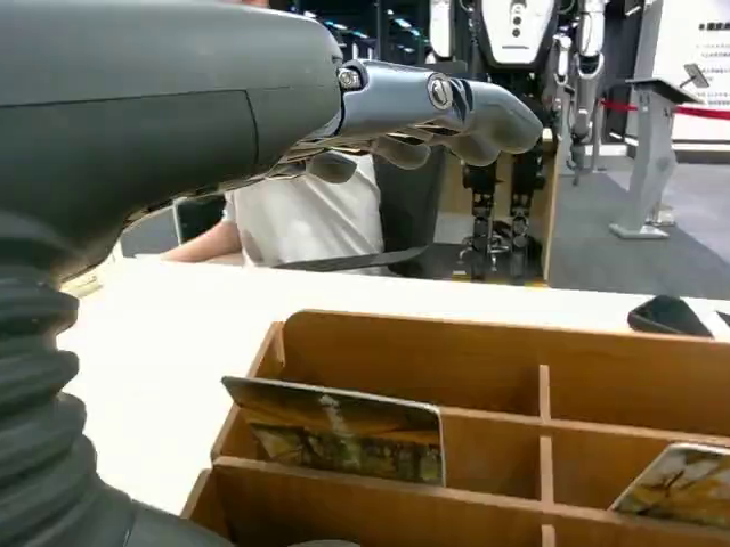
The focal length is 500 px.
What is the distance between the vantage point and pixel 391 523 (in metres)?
0.132

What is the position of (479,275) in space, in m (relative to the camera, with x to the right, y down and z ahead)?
(0.543, 0.008, 2.294)

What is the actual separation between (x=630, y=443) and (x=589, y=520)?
0.027 m

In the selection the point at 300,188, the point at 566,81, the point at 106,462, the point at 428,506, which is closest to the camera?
the point at 428,506

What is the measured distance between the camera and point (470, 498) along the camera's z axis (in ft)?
0.403

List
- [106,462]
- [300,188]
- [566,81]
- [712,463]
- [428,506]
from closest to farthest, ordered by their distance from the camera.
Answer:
[712,463] < [428,506] < [106,462] < [300,188] < [566,81]

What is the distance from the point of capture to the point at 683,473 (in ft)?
0.299

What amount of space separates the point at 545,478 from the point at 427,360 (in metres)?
0.056

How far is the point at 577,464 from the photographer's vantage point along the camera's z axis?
5.32 inches

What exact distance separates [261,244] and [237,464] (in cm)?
76.2

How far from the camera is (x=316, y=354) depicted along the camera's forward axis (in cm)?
18.0

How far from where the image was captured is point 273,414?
124mm

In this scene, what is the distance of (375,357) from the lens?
0.174 m

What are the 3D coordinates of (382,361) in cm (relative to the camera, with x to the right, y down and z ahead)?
(0.7, 3.1, 17.3)

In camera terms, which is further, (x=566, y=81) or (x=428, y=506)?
(x=566, y=81)

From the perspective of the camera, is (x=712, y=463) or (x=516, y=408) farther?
(x=516, y=408)

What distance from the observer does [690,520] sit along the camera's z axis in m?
0.108

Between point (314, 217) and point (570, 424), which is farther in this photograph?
point (314, 217)

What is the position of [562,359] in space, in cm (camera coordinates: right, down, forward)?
(6.4, 2.8, 15.5)

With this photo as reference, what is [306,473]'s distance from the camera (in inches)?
5.30
